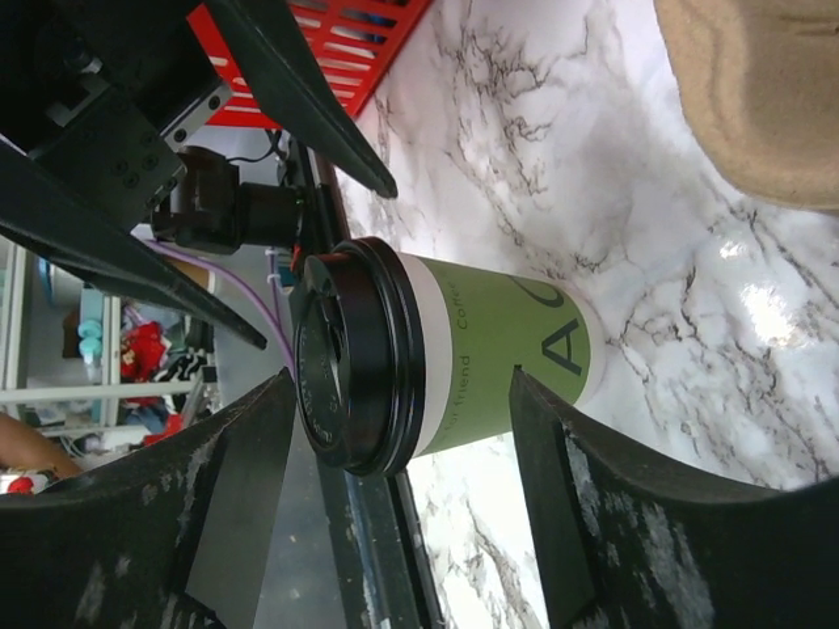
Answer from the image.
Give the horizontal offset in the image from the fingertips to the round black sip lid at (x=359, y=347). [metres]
It's 0.013 meters to the left.
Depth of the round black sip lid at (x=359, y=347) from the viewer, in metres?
That's 0.159 meters.
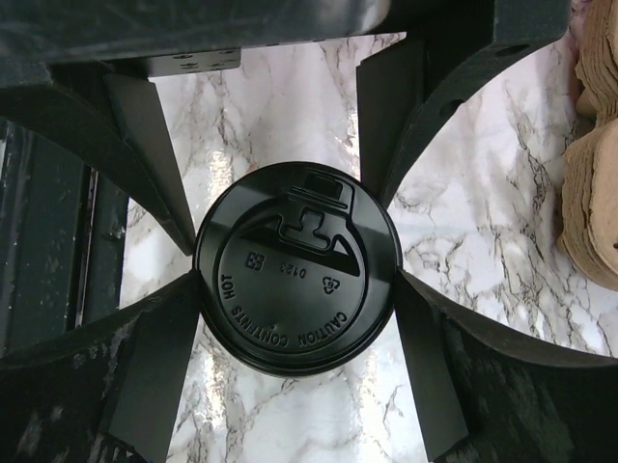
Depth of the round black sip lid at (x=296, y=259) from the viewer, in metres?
That's 0.147 meters.
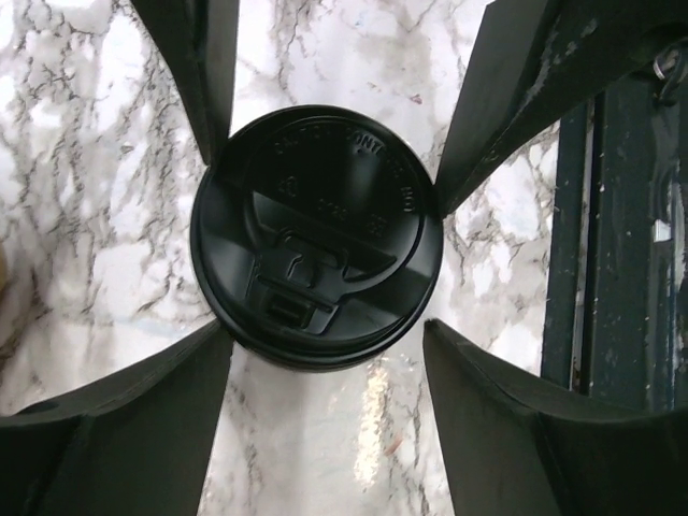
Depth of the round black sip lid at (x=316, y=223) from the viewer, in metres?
That's 0.124 meters.
